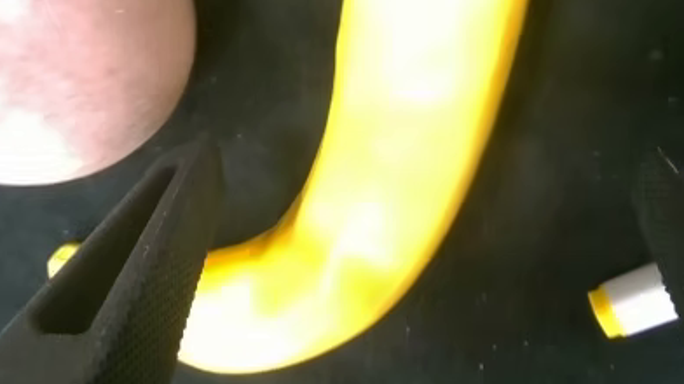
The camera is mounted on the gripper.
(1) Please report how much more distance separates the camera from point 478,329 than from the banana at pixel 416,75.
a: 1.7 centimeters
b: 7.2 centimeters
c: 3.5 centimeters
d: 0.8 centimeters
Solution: b
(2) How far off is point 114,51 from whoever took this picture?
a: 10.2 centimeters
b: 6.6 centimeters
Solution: a
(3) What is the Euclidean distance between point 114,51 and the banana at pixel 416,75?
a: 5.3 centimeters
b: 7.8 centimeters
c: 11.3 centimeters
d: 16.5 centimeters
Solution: a
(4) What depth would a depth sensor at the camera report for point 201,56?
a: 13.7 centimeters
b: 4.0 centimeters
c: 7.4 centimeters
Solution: a
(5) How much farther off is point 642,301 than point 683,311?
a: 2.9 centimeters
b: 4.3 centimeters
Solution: b
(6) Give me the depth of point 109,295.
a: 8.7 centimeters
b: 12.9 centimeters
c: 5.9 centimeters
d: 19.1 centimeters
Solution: a
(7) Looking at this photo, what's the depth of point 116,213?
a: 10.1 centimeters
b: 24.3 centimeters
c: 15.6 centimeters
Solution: a
